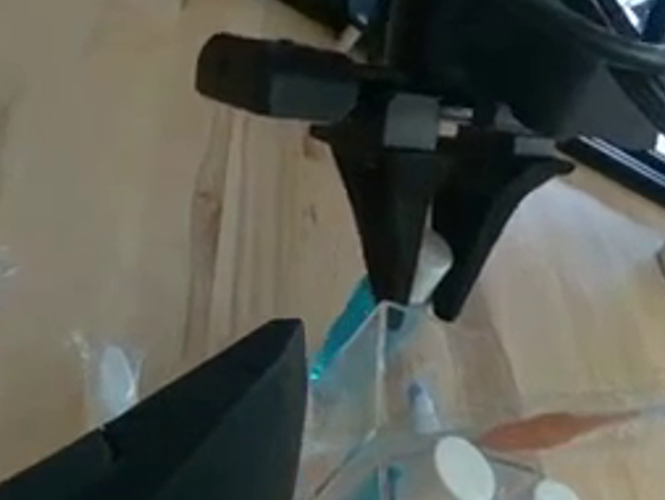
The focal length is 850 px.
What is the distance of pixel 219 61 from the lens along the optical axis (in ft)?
0.867

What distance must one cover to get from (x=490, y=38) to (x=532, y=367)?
10.06 inches

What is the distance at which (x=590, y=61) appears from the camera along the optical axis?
0.817 ft

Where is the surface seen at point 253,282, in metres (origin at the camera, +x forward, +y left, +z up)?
(0.398, 0.034, -0.014)

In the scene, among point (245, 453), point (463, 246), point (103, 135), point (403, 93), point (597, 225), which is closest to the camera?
point (245, 453)

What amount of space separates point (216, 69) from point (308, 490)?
148 mm

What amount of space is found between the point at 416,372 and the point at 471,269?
3.92 inches

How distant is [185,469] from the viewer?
7.0 cm

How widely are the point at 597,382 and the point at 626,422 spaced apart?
2.8cm

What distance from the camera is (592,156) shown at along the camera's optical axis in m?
0.721

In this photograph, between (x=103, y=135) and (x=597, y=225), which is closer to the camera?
(x=103, y=135)

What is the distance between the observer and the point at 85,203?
377mm

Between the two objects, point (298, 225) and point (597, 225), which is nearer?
point (298, 225)

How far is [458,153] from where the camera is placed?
0.331 meters

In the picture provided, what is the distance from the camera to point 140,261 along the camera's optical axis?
14.58 inches

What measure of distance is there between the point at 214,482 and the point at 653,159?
76.9 centimetres

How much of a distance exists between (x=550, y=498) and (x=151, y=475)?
0.210 meters

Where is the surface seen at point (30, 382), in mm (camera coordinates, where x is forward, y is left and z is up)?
(305, 100, -44)

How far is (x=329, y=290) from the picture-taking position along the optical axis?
0.424 meters

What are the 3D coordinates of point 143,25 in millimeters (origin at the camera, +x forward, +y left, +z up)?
(498, 106, 129)

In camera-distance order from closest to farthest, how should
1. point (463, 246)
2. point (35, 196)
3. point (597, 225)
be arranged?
point (463, 246), point (35, 196), point (597, 225)

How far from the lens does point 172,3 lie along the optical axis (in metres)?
0.533
